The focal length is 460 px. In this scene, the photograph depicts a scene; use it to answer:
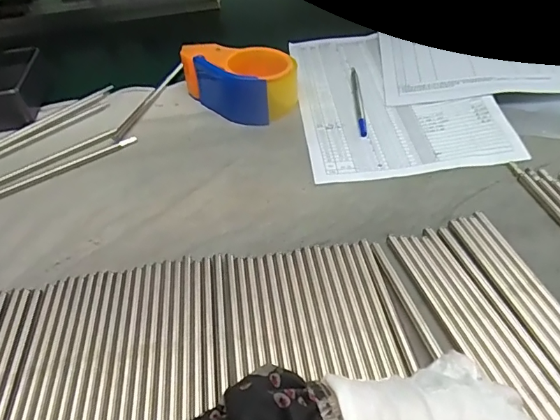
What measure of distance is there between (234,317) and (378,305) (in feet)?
0.348

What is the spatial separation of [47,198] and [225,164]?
0.601ft

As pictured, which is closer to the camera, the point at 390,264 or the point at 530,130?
the point at 390,264

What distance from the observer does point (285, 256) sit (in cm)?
37.6

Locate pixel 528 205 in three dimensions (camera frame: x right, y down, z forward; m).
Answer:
(0.213, -0.004, 0.395)

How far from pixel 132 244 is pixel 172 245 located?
0.038m

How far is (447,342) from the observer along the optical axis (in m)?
0.307

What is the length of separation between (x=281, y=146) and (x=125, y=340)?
0.256 meters

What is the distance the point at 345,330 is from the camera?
0.323 meters

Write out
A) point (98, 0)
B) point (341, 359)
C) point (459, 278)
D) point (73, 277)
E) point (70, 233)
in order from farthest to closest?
point (98, 0) → point (70, 233) → point (73, 277) → point (459, 278) → point (341, 359)

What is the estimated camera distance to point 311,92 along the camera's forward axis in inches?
22.77

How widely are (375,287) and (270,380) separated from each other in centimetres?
13.9

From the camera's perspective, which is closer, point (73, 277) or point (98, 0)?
point (73, 277)

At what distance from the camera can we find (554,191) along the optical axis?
1.327 feet

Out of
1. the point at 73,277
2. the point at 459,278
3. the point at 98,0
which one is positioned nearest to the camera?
the point at 459,278

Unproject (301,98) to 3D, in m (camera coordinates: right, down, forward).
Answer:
(0.027, -0.139, 0.571)

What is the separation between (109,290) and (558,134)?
17.75 inches

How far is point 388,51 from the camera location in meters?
0.611

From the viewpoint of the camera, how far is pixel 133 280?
37.5cm

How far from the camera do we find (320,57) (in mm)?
636

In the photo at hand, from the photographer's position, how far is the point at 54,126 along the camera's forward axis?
1.857ft

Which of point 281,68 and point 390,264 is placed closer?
point 390,264

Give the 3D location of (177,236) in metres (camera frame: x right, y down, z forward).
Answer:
(-0.091, 0.024, 0.406)
